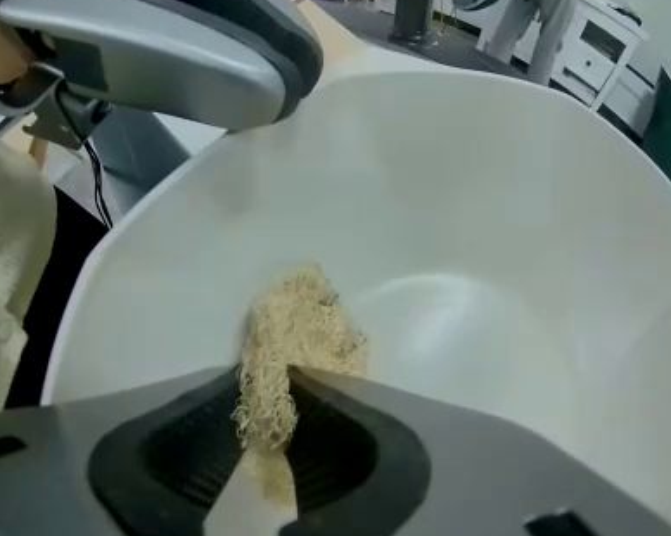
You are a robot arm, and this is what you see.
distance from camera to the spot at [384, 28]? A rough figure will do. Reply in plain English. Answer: I'd say 31 cm.
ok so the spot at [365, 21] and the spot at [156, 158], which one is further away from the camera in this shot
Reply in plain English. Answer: The spot at [365, 21] sits farther back.
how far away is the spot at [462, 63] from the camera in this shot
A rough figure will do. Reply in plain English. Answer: I'd say 28 cm.
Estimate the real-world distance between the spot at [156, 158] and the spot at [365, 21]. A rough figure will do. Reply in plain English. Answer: About 39 cm apart.
